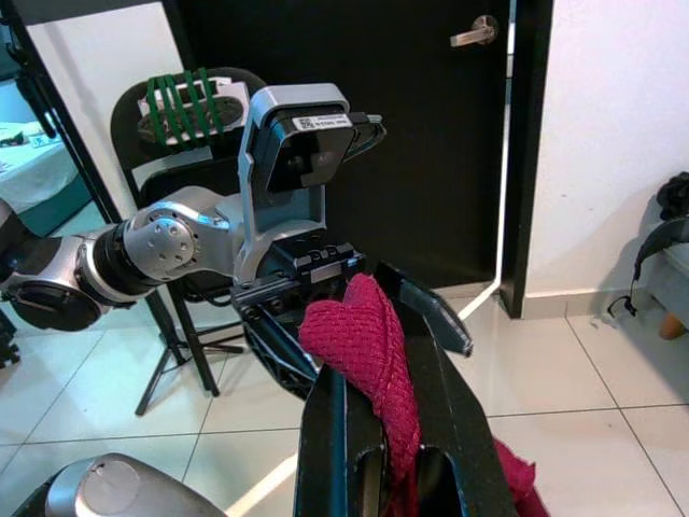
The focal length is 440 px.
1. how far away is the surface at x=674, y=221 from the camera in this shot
~100.5 cm
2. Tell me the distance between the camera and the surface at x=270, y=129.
~18.1 cm
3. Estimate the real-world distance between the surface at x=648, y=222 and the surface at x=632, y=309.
~23.5 cm
